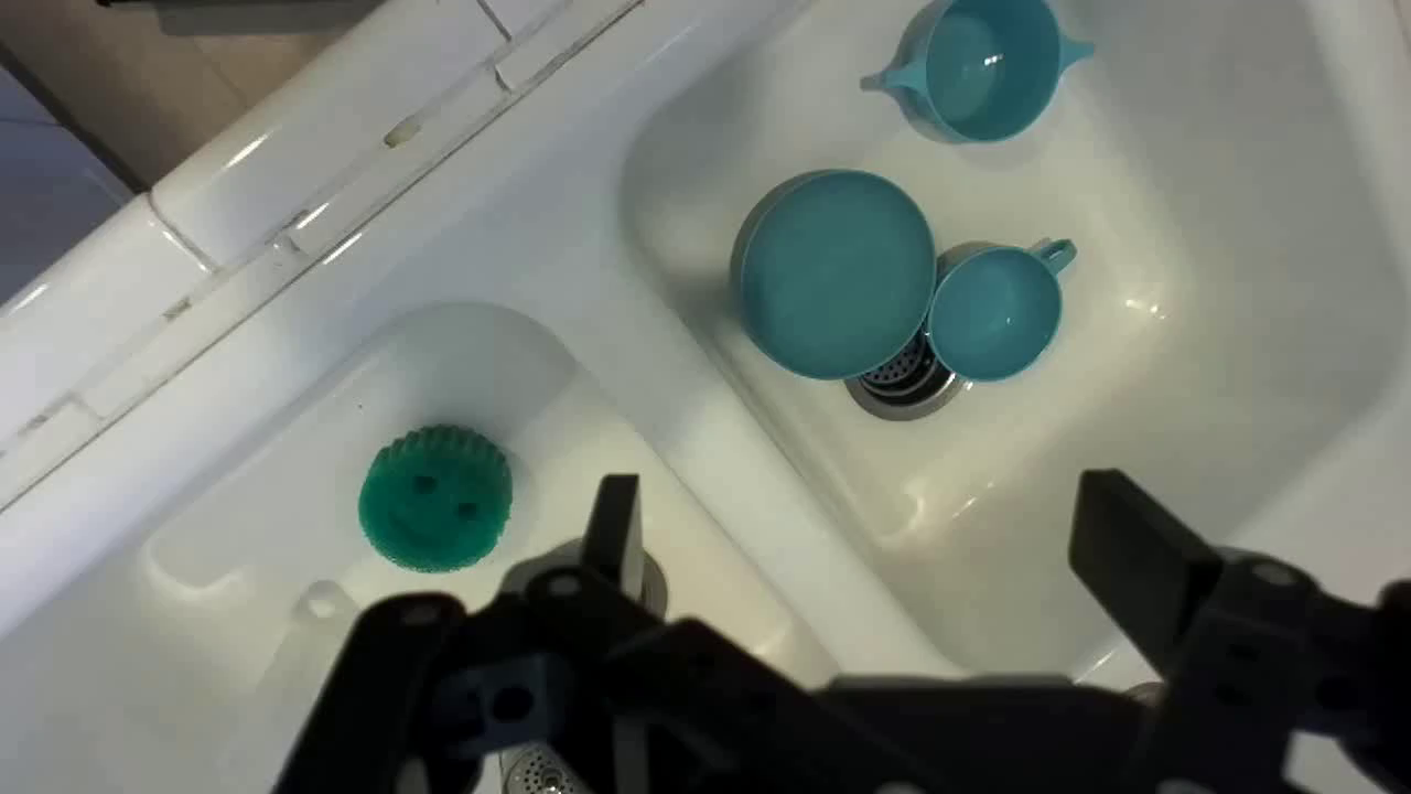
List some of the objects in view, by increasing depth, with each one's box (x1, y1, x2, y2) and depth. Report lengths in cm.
green smiley sponge: [358, 426, 511, 572]; 54.8 cm
teal toy cup: [863, 0, 1094, 142]; 56.3 cm
teal bowl with handles: [731, 170, 937, 380]; 57.3 cm
white double sink: [0, 0, 1411, 792]; 60.2 cm
teal toy cup: [927, 239, 1077, 382]; 62.0 cm
metal sink drain: [845, 330, 961, 421]; 64.3 cm

